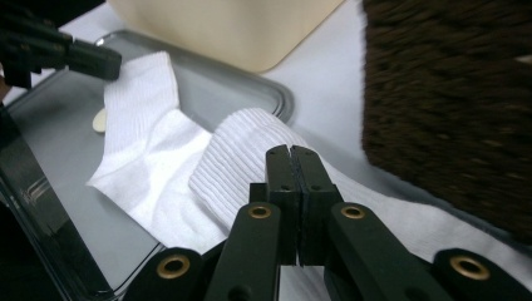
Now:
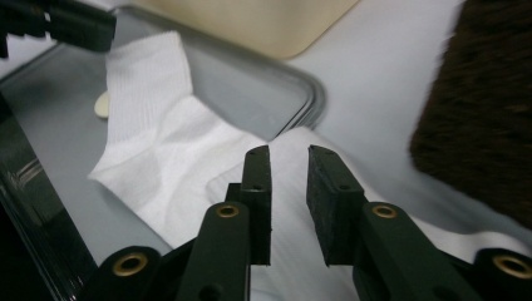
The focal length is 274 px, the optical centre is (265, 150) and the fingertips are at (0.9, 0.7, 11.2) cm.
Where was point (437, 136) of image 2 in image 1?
[378, 133]
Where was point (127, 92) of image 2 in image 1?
[122, 108]
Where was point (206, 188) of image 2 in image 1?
[188, 188]
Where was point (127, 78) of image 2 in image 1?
[122, 96]
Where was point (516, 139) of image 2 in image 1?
[430, 132]
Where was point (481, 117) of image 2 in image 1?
[403, 115]
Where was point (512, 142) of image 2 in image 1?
[429, 134]
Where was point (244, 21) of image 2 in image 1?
[221, 41]
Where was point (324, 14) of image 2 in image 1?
[292, 32]
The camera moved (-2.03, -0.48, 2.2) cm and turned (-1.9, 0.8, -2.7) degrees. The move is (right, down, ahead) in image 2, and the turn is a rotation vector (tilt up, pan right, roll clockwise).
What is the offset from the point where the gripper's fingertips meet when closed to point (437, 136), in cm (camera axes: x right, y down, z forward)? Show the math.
In image 1: (378, 133)
Lens distortion: small
With the camera's turn undone = (378, 133) rotated by (1.9, -0.8, 2.7) degrees = (375, 129)
Parallax in x = 375 - 437 = -62 px
Pixels from centre = 375 - 265 = 110 px
Depth = (focal length · move right - pixels from centre · move ahead) / parallax = (274 · (-2.03) - 110 · 2.2) / (-62) = (-556.22 - 242) / (-62) = -798.22 / (-62) = 12.9 cm
Right of the camera = (x - centre x) · depth / focal length = (437 - 265) · 12.9 / 274 = 8.1 cm
Down from the camera = (y - centre y) · depth / focal length = (136 - 150) · 12.9 / 274 = -0.7 cm
Offset = (right, down, depth) - fingertips = (8.1, -0.7, 12.9) - (0.9, 0.7, 11.2) = (7.2, -1.4, 1.7) cm
Between the fingers? no
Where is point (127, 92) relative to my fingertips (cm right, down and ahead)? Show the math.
In image 1: (122, 108)
Lens distortion: small
With the camera's turn undone = (122, 108) rotated by (1.9, -0.8, 2.7) degrees = (119, 91)
Parallax in x = 119 - 127 = -8 px, too small to triangulate
Depth by eye ≈ 22.1 cm
Right of the camera = (x - centre x) · depth / focal length = (127 - 265) · 22.1 / 274 = -11.1 cm
Down from the camera = (y - centre y) · depth / focal length = (92 - 150) · 22.1 / 274 = -4.7 cm
Offset = (right, down, depth) - fingertips = (-11.1, -4.7, 22.1) - (0.9, 0.7, 11.2) = (-12.0, -5.4, 10.9) cm
Between the fingers? no
